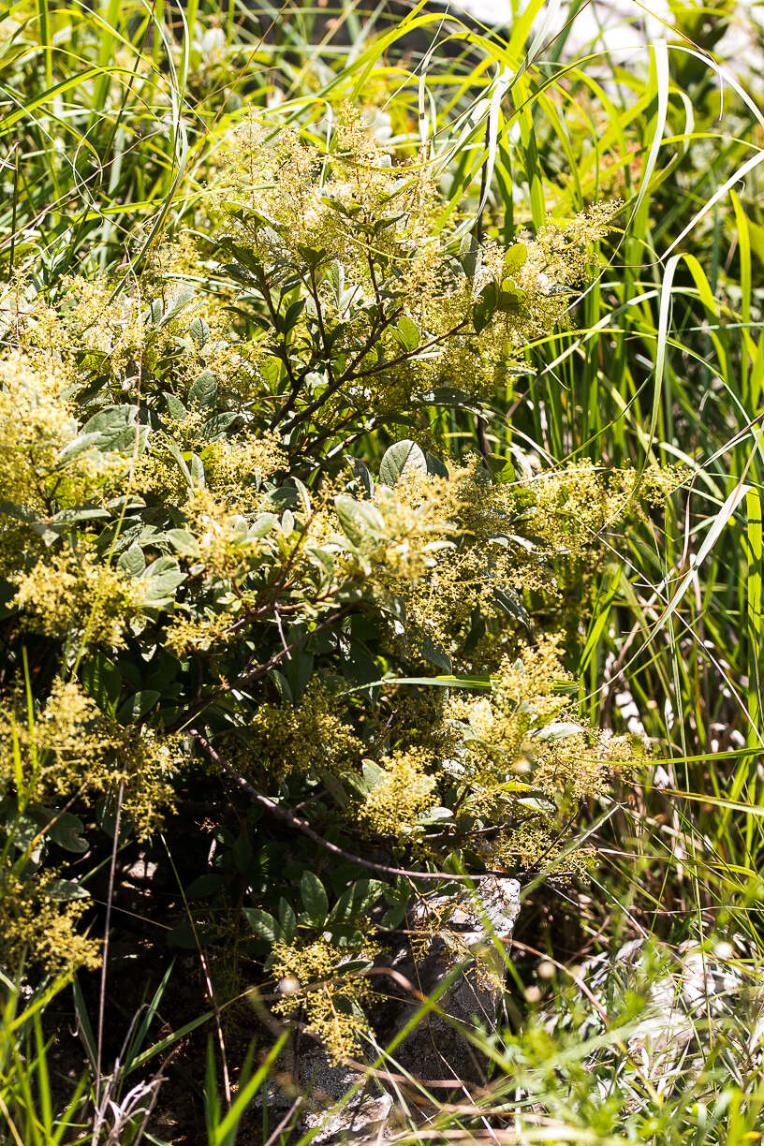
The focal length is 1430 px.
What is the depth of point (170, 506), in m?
1.159
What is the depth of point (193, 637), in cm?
104.1
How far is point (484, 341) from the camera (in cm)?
117.8
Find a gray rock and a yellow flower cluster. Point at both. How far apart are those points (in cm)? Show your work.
Gray rock: at (436, 1037), depth ≈ 122.3 cm
Yellow flower cluster: at (328, 199), depth ≈ 112.7 cm
Difference in the image plane ≈ 69.9 cm
Depth difference = 122.3 - 112.7 = 9.6 cm
Distance = √(difference in the image plane² + depth difference²) = √(69.9² + 9.6²) = 70.6 cm
